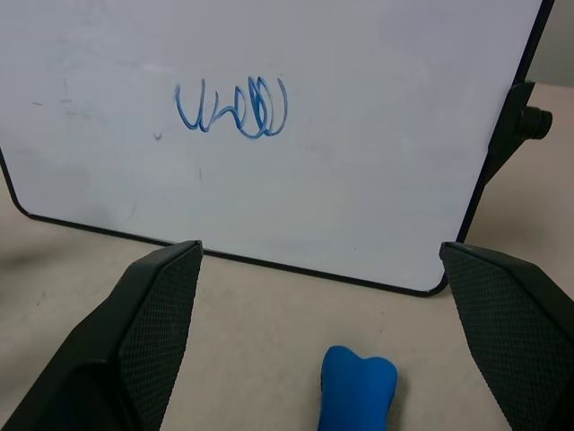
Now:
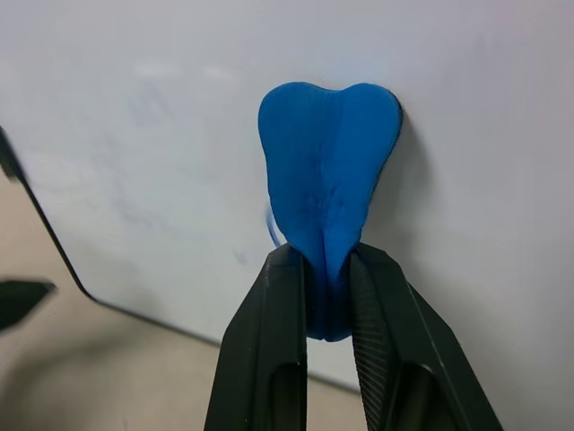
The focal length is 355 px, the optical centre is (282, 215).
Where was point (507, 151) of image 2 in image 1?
[305, 16]
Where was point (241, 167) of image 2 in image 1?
[158, 49]
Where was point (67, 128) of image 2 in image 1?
[28, 30]
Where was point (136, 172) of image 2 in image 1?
[81, 65]
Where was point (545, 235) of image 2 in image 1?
[336, 73]
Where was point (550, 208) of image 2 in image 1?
[333, 53]
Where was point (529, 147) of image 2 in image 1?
[315, 13]
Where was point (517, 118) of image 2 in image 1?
out of view
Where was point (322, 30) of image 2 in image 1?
out of view
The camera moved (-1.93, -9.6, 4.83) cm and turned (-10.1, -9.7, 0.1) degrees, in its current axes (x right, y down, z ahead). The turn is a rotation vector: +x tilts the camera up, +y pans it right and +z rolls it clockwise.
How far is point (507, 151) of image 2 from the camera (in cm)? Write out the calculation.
Same point in image 1: (305, 16)
Lens distortion: small
Corrected for the turn = (305, 16) rotated by (10.1, 9.7, -0.1) degrees = (373, -84)
Disparity in y = -84 - 151 = -235 px
Pixels from centre = -84 - 215 = -299 px
Depth = (focal length × move down - pixels from centre × move ahead) / disparity = (355 × (-9.6) - (-299) × 4.83) / (-235) = (-3408 - (-1444.17)) / (-235) = -1963.83 / (-235) = 8.4 cm
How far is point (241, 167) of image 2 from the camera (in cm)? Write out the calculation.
Same point in image 1: (158, 49)
Lens distortion: small
Corrected for the turn = (158, 49) rotated by (10.1, 9.7, -0.1) degrees = (213, -25)
Disparity in y = -25 - 167 = -192 px
Pixels from centre = -25 - 215 = -240 px
Depth = (focal length × move down - pixels from centre × move ahead) / disparity = (355 × (-9.6) - (-240) × 4.83) / (-192) = (-3408 - (-1159.2)) / (-192) = -2248.8 / (-192) = 11.7 cm
